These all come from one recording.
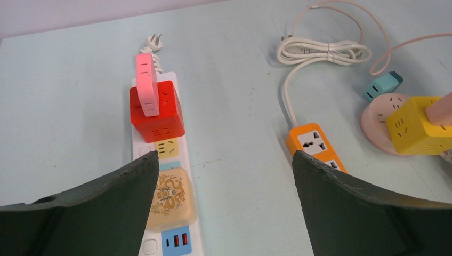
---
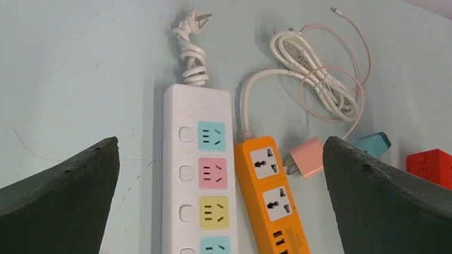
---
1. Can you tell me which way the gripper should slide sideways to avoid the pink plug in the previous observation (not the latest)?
right
